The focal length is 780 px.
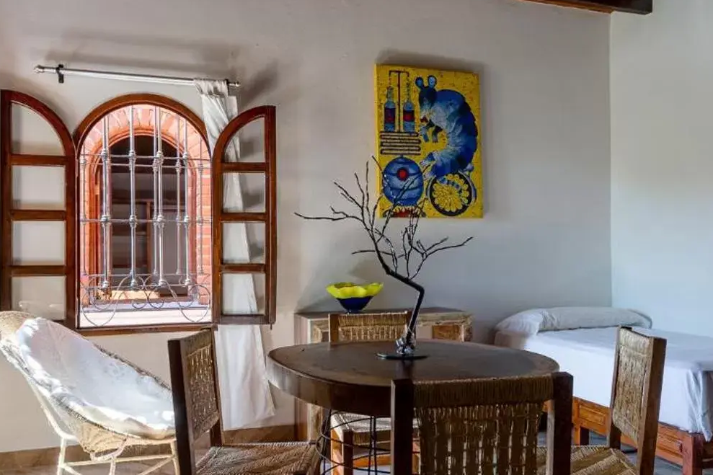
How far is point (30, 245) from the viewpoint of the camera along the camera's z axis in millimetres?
4511

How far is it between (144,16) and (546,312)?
3025mm

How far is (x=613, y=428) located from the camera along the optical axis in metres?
2.72

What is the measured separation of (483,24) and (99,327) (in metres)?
3.15

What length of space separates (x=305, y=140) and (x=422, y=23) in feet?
3.78

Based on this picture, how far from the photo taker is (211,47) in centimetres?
482

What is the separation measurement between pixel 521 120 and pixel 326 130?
56.1 inches

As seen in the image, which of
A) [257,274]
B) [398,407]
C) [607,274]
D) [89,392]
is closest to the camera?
[398,407]

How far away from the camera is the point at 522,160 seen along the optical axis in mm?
5439

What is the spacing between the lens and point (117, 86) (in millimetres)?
4650

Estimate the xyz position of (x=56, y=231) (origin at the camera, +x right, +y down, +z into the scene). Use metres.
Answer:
(-1.64, -0.03, 4.54)

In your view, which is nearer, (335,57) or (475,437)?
(475,437)

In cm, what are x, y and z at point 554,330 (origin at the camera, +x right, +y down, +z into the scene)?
(128, 60, 490)

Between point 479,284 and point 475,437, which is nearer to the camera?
point 475,437

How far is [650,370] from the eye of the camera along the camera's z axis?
2375 mm

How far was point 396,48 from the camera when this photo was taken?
17.0ft

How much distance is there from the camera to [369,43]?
16.8 feet

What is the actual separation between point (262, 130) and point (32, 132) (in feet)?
4.07

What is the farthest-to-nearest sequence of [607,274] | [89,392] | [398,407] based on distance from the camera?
[607,274] > [89,392] > [398,407]

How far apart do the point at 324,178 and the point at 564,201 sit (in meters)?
1.79

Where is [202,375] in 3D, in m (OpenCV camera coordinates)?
(-0.52, 0.48, 2.76)

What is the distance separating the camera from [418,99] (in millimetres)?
5159
